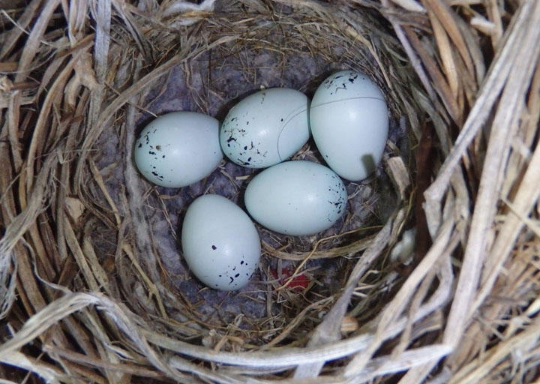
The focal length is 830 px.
The Euclidean distance from point [496, 205] to the egg near [349, 124] measures 3.7 centimeters.
In this image, the depth of the egg near [349, 124] is roughly 14.9 centimeters.
The depth at point [371, 210] is 16.0 centimeters.
